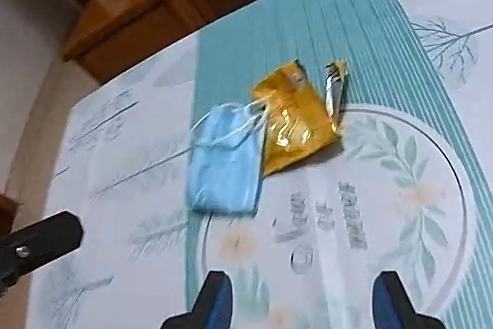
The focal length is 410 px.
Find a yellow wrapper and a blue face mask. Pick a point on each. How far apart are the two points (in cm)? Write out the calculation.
Yellow wrapper: at (301, 127), depth ~ 30.1 cm
Blue face mask: at (228, 136), depth ~ 31.3 cm
Gap in the image plane ~ 5.8 cm
Depth gap = 31.3 - 30.1 = 1.2 cm
Straight-line distance = sqrt(gap in the image plane**2 + depth gap**2) = sqrt(5.8**2 + 1.2**2) = 5.9 cm
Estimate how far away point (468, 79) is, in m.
0.280
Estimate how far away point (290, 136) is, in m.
0.304
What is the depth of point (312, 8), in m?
0.401
